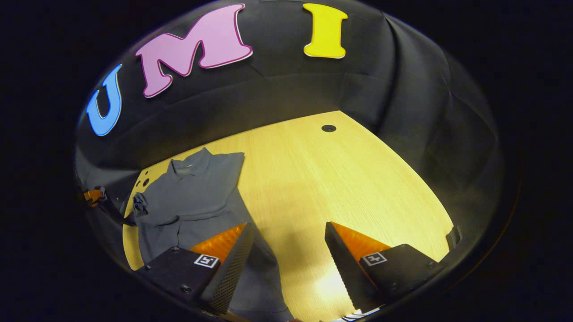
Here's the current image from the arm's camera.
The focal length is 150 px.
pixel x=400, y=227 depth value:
22 centimeters
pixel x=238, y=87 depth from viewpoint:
38 centimeters
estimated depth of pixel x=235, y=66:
31 centimeters
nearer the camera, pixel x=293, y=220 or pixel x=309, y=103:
pixel x=293, y=220
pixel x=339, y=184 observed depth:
34 centimeters
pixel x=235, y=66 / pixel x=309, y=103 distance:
35 centimeters
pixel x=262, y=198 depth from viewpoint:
34 centimeters
